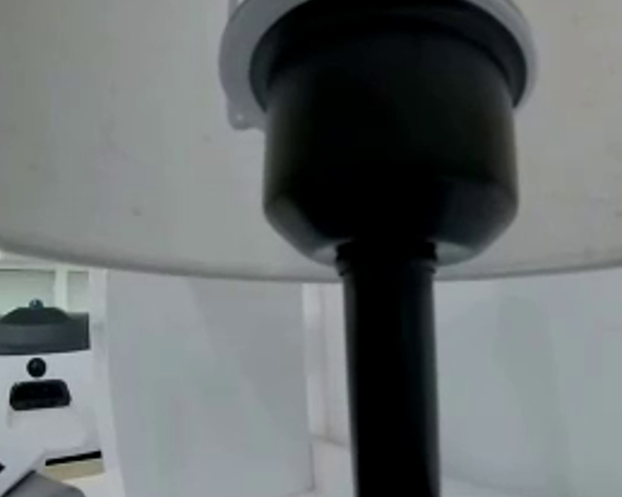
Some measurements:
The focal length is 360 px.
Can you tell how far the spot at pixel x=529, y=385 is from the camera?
Approximately 24.5 cm.
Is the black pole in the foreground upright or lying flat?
Upright
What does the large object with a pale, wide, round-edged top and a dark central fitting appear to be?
A lamp with a shade
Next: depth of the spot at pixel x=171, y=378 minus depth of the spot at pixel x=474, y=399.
By about 6.7 cm.
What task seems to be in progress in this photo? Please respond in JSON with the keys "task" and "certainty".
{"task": "approaching or inspecting a lamp from beneath its shade", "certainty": "low"}
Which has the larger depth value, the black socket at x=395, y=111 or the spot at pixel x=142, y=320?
The spot at pixel x=142, y=320 is further away.
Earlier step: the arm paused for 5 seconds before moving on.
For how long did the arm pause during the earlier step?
The arm paused for 5 seconds.
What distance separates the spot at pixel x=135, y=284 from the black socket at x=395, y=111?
roughly 33.7 cm
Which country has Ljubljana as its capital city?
Slovenia
